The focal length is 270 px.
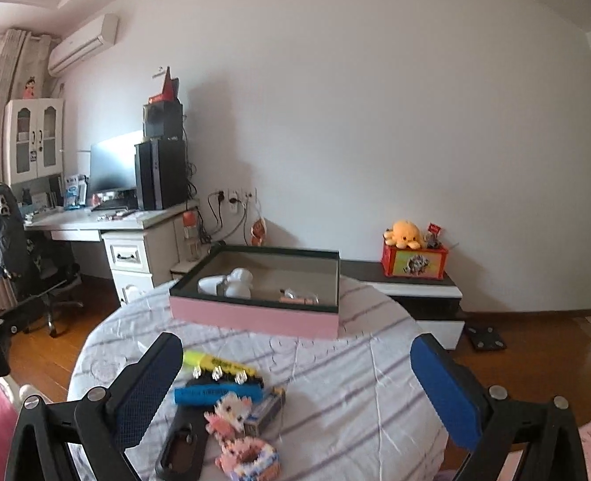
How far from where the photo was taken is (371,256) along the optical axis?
5.038 feet

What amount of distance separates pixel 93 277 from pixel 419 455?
2650mm

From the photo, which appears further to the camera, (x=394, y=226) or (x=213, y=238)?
(x=213, y=238)

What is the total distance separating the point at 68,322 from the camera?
1395 millimetres

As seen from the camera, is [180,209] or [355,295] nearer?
[355,295]

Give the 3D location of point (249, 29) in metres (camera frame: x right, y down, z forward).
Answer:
(-0.271, -1.274, 1.258)

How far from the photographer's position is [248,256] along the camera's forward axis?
2.066 ft

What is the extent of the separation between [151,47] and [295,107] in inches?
46.34

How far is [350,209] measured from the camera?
1.480 meters

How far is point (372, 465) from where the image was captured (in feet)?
0.605

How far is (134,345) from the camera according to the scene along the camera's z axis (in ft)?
1.141

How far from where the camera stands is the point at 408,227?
1268 millimetres

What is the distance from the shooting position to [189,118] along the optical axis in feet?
4.783

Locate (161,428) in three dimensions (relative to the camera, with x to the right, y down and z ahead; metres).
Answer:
(-0.147, 0.201, 0.216)

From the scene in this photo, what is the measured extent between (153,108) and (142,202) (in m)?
0.508

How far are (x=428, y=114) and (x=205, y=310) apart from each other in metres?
1.473

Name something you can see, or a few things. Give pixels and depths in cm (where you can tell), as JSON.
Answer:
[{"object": "black holder", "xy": [182, 447], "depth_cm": 19.6}, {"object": "low dark cabinet", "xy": [411, 292], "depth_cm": 116.8}, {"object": "yellow highlighter", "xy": [216, 363], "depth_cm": 31.9}, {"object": "copper-coloured case", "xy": [295, 299]}]
